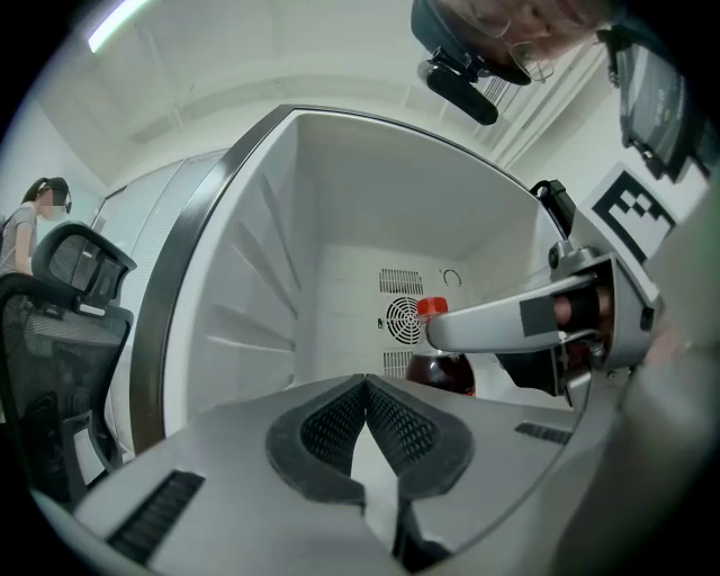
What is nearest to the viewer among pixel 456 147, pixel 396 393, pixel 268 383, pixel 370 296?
pixel 396 393

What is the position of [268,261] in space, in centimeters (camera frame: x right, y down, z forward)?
(-6.3, -1.9, 10.6)

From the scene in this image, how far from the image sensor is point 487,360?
0.900 ft

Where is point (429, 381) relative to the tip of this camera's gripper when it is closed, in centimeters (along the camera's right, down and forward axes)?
(4.5, 2.1, 1.1)

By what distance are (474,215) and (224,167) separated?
308 millimetres

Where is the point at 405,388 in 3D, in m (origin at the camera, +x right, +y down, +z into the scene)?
(0.024, 0.055, 0.084)

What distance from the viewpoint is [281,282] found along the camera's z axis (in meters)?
0.140

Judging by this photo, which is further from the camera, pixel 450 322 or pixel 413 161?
pixel 413 161

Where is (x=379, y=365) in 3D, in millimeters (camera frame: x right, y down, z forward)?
(27, 116, 245)

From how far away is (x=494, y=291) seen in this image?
0.279 m

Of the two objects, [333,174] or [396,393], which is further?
[333,174]

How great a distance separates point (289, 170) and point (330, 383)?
16.5 centimetres

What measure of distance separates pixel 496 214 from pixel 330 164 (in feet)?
0.859

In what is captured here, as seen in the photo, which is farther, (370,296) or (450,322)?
(370,296)

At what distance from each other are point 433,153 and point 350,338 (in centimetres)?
26.6

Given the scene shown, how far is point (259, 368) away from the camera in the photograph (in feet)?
0.300

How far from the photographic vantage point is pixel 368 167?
17.0cm

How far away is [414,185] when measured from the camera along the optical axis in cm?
19.2

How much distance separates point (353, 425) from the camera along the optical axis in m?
0.085

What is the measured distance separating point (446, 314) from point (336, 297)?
18.2cm

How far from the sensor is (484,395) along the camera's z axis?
254 mm

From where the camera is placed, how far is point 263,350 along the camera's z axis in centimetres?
10.0

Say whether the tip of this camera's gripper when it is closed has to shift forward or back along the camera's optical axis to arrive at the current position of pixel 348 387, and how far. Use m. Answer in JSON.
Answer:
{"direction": "back", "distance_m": 0.023}

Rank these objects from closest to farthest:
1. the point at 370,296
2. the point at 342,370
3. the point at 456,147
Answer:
the point at 456,147 < the point at 342,370 < the point at 370,296

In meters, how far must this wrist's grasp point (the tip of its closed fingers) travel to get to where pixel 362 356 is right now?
0.144

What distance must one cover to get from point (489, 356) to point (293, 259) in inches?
14.83

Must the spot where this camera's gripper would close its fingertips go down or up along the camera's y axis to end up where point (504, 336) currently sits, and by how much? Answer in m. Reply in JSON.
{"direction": "up", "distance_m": 0.026}
